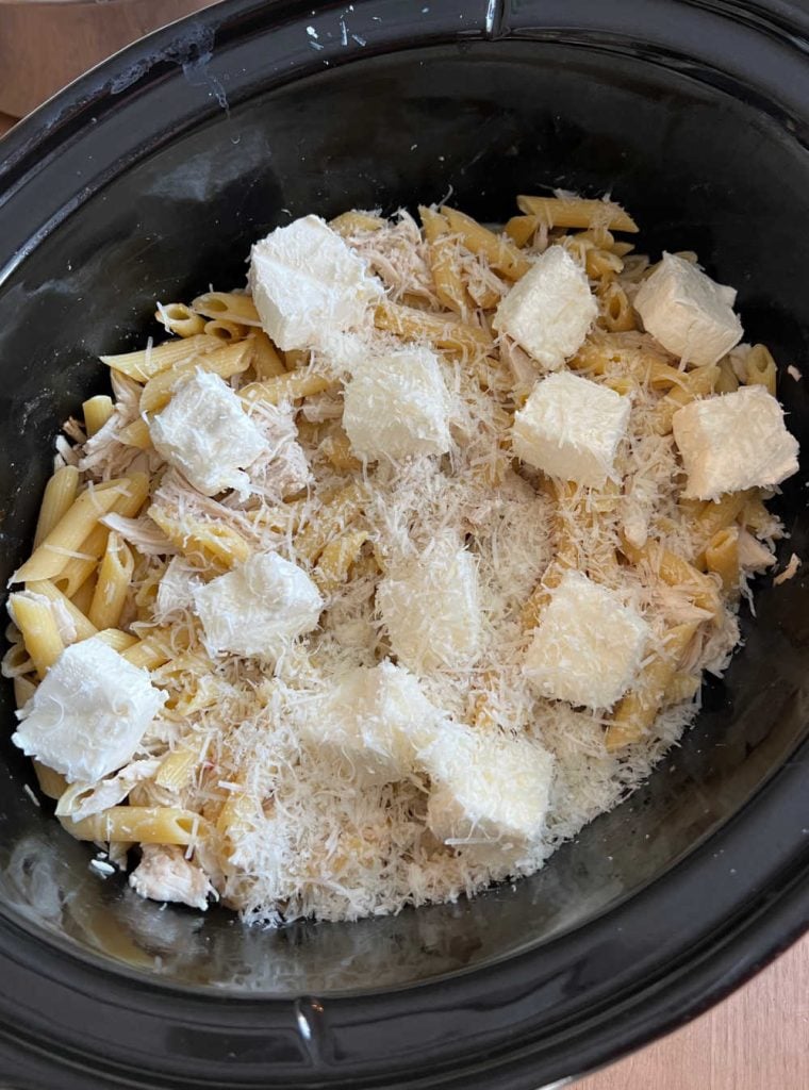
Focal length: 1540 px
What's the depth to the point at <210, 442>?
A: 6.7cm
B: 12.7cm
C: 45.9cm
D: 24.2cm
C
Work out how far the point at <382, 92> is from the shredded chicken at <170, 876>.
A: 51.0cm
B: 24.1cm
B
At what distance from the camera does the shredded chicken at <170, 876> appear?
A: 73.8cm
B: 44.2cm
B
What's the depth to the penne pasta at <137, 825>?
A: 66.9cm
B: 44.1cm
B
